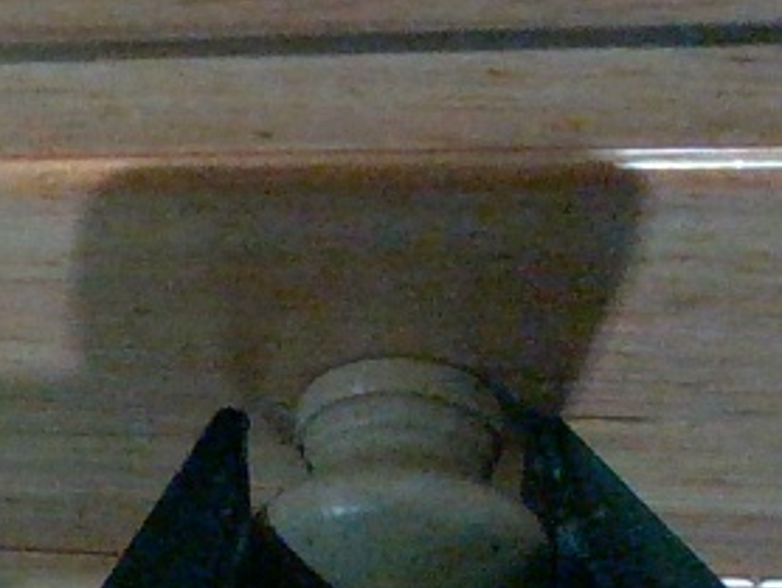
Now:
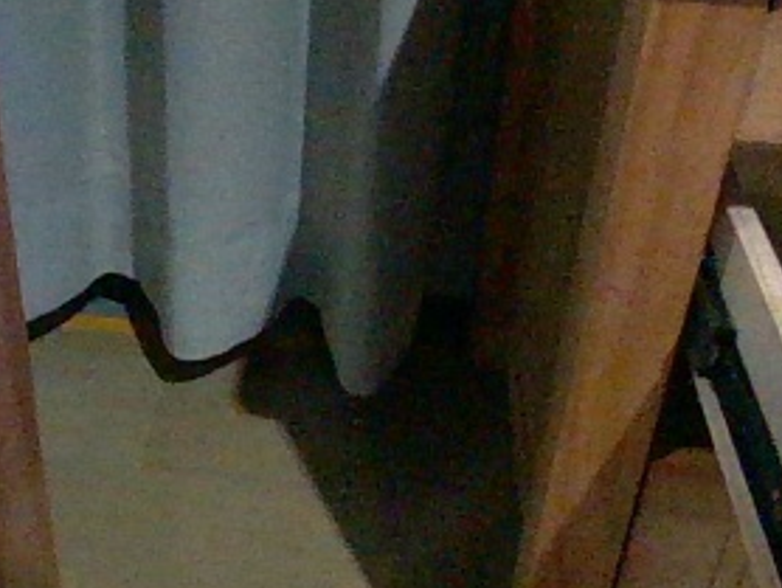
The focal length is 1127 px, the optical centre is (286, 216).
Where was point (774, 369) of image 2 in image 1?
out of view
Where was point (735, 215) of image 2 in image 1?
out of view
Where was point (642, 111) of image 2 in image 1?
out of view
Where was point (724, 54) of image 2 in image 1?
out of view
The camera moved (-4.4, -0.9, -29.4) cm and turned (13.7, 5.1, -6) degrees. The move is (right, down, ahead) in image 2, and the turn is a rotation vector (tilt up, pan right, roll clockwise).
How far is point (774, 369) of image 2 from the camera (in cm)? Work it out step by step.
Match in image 1: out of view, so can't triangulate
Estimated depth ~ 34.2 cm
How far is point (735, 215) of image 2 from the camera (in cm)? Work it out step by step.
Match in image 1: out of view, so can't triangulate
Estimated depth ~ 40.5 cm
